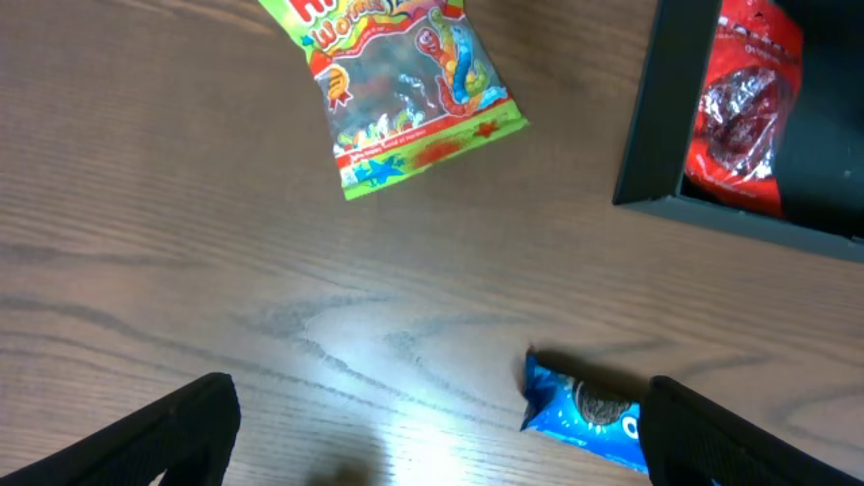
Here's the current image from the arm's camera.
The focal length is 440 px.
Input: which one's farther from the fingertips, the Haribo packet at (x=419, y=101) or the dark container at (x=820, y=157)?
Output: The dark container.
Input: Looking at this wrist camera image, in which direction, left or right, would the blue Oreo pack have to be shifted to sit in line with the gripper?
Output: Left.
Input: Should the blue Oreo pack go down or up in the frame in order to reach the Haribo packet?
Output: Up.
